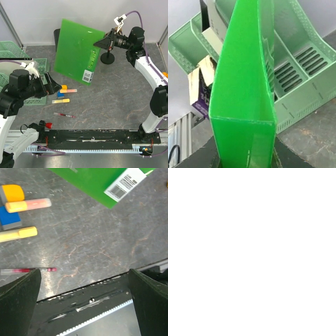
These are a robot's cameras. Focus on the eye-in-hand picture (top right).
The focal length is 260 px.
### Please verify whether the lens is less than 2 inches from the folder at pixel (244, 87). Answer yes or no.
No

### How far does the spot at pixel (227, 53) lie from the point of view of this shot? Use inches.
Its depth is about 3.4 inches.

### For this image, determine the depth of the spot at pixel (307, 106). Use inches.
23.7 inches or so.

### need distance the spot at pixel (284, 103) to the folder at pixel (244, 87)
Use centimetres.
My estimate is 50.3 centimetres.

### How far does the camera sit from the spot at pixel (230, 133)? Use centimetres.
Maybe 8.6 centimetres.

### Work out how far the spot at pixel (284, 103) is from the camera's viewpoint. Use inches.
About 22.8 inches.

